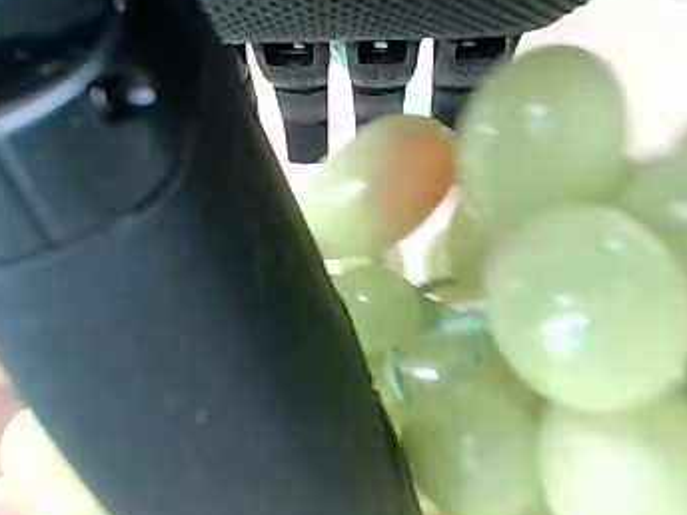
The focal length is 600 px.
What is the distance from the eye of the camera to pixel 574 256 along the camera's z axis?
0.08 m

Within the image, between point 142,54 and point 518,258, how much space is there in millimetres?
60

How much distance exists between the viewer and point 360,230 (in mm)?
108

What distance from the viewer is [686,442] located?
0.09 metres

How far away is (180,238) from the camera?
0.172 ft

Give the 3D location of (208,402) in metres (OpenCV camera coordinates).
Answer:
(-0.014, 0.015, 0.061)

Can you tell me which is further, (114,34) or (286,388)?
(286,388)

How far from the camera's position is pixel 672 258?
86mm

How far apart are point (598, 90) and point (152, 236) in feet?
0.27

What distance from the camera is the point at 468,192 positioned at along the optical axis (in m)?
0.10

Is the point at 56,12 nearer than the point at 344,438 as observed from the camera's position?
Yes

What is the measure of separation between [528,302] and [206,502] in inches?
1.88

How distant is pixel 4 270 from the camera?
5.0 cm

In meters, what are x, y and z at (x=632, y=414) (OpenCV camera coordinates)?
(0.039, 0.021, 0.086)

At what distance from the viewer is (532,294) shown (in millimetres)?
83

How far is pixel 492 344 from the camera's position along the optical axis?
0.310ft

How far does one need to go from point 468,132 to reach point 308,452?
0.204 ft

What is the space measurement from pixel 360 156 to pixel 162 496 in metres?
0.07

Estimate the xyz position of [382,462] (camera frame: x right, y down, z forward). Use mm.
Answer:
(5, 27, 82)
